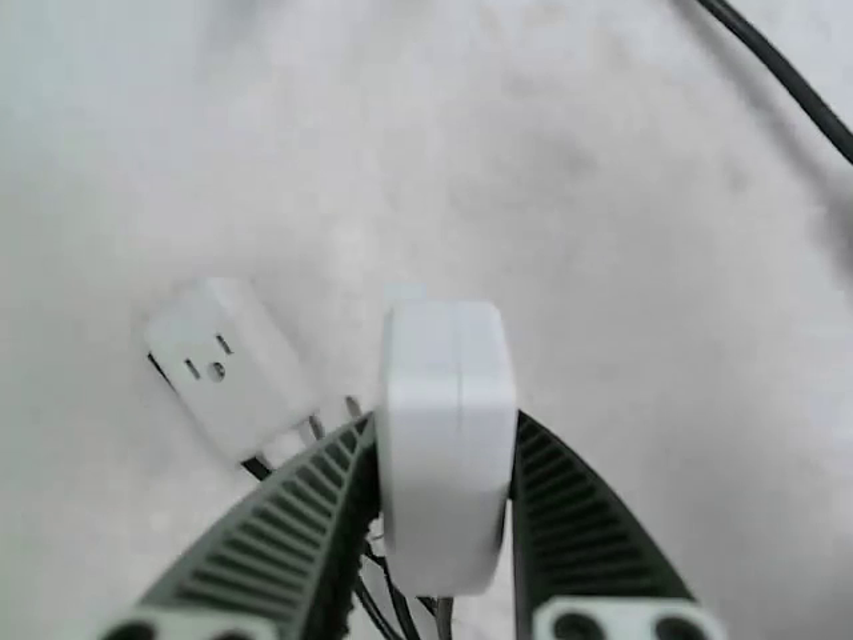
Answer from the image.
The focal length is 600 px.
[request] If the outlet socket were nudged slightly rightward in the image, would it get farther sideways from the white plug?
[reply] no
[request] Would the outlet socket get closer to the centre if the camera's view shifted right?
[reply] no
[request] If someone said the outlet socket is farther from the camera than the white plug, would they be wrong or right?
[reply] right
